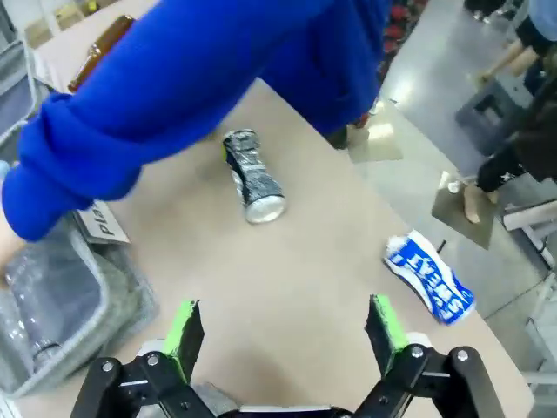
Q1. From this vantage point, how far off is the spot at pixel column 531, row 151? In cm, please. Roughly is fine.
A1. 82cm

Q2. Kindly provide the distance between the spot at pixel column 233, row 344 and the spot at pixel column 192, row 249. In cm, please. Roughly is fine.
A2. 12cm

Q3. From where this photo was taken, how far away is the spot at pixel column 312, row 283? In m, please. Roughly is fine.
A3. 0.36m

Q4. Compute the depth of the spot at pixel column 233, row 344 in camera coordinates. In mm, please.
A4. 329mm

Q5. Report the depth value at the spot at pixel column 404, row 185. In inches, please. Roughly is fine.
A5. 56in

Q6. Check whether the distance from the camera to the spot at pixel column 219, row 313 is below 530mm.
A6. yep

